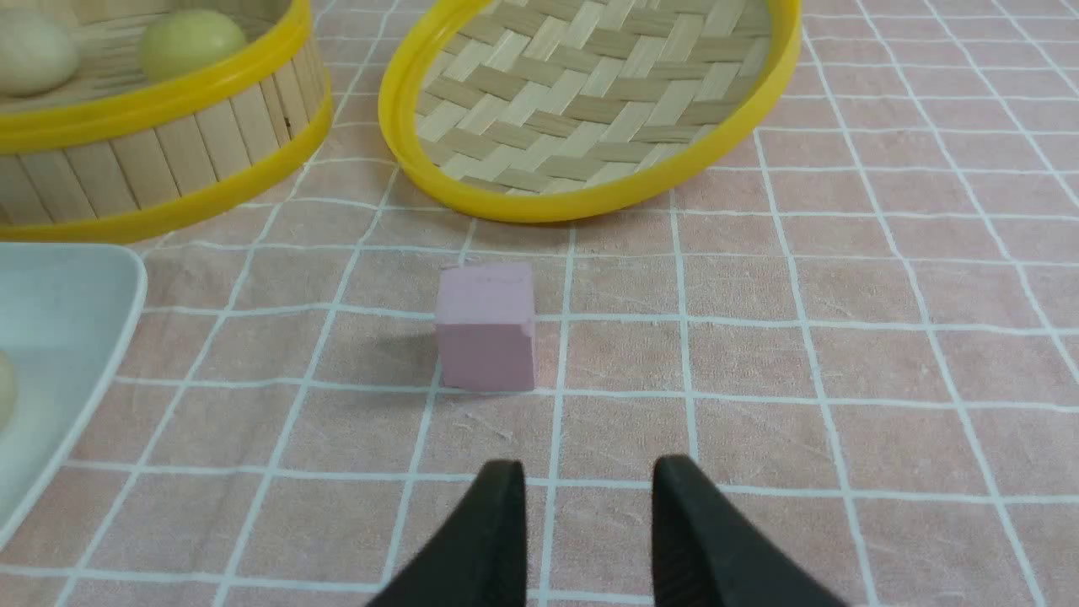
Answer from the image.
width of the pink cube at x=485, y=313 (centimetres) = 3
